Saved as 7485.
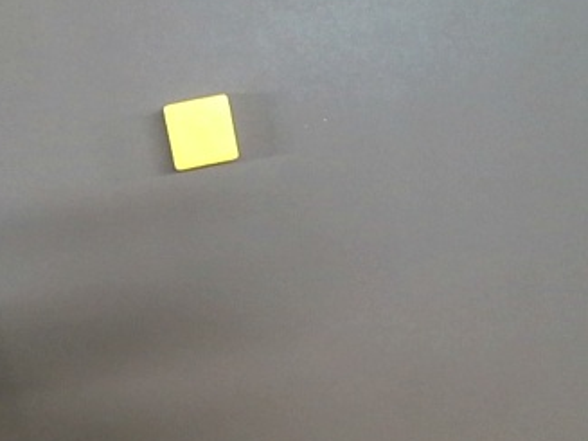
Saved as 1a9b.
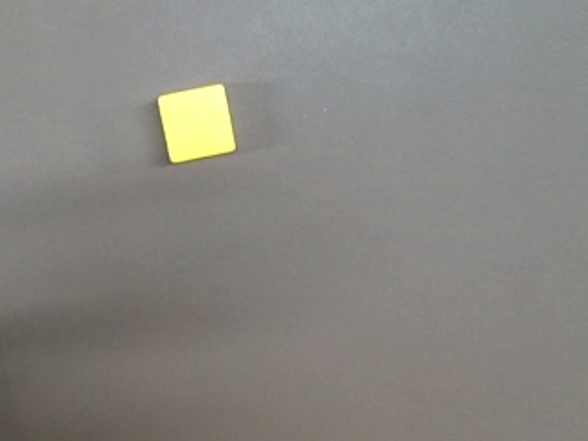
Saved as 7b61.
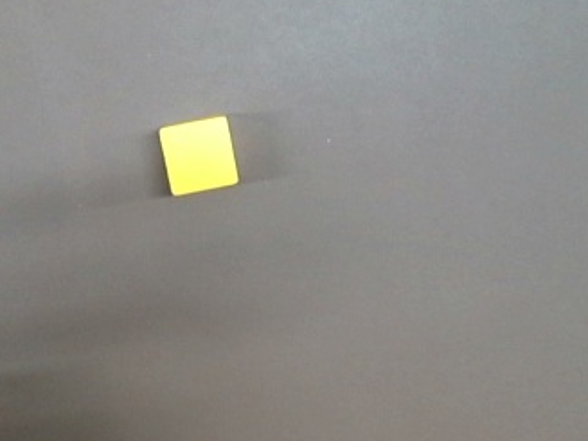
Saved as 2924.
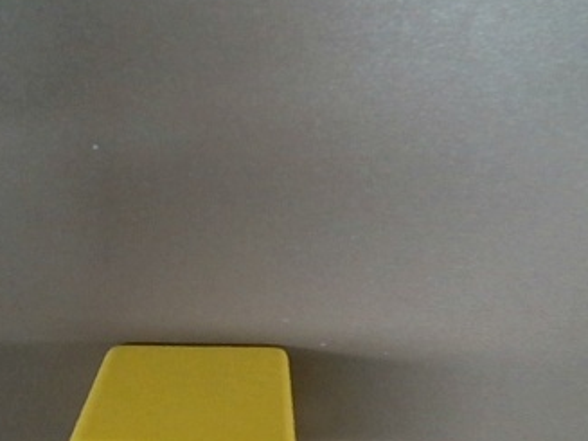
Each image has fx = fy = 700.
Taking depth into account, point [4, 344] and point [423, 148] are 12.6 centimetres apart.
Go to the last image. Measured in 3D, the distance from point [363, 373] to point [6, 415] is 10.6 centimetres.
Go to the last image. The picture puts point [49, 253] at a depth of 18.2 centimetres.
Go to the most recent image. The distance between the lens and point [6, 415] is 19.6 centimetres.
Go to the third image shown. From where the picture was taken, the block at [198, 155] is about 50.9 centimetres away.
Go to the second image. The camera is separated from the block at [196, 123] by 52.1 centimetres.
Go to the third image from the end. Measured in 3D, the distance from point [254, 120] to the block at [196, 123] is 6.1 centimetres.
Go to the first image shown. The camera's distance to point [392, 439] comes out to 63.9 centimetres.
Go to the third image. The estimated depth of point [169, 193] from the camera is 55.4 centimetres.
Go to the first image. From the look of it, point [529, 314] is 62.9 centimetres from the camera.
